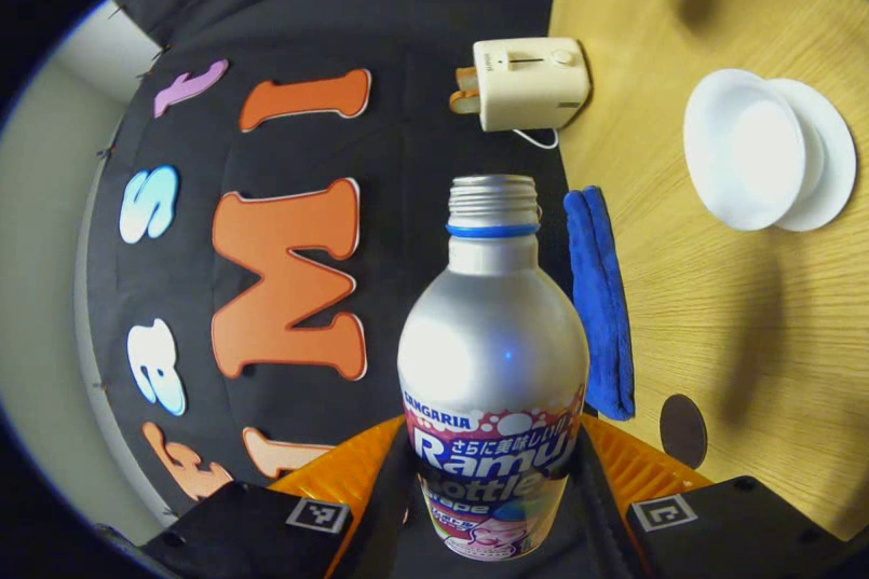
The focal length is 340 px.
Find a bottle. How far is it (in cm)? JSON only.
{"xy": [490, 347], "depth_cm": 8.3}
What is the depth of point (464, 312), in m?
0.088
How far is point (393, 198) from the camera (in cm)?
53.9
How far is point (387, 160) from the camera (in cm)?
54.3
